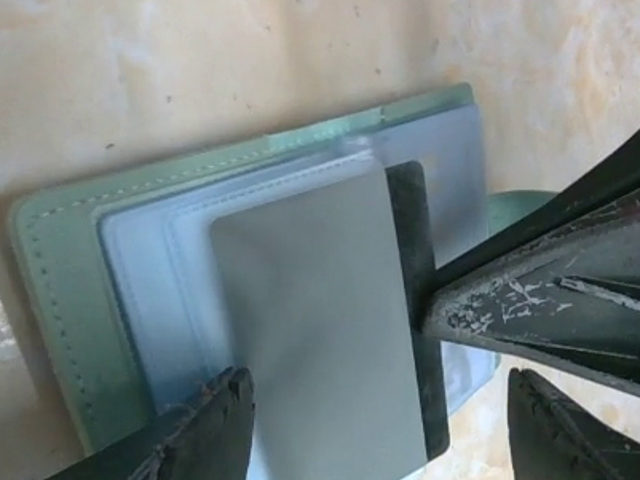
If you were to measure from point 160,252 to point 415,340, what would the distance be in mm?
71

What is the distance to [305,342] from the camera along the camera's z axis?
0.157 metres

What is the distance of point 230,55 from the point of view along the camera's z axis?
16.6cm

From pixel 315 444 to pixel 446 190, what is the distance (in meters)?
0.078

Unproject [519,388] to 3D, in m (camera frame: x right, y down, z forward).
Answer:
(0.040, 0.029, 0.132)

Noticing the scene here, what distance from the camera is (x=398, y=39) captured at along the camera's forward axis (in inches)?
8.50

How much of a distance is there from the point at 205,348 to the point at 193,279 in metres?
0.015

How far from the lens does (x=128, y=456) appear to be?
0.095 meters

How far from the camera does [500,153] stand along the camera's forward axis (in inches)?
10.36

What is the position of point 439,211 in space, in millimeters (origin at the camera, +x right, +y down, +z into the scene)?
(33, -8, 190)

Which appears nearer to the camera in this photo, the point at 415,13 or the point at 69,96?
the point at 69,96

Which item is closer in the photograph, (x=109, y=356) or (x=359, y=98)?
(x=109, y=356)

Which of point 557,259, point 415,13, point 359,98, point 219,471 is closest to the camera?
point 219,471

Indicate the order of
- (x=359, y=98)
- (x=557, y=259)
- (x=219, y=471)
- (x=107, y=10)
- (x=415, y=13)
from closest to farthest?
(x=219, y=471)
(x=107, y=10)
(x=557, y=259)
(x=359, y=98)
(x=415, y=13)

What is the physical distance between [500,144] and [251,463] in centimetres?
16.4

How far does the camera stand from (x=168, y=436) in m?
0.103

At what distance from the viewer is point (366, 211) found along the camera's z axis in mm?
162

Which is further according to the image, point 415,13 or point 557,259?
point 415,13

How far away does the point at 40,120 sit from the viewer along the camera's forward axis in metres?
0.132

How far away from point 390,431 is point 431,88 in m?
0.115

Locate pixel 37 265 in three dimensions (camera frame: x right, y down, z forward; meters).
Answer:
(-0.049, 0.005, 0.124)

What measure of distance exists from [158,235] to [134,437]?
0.045 m

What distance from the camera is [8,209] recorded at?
126 millimetres
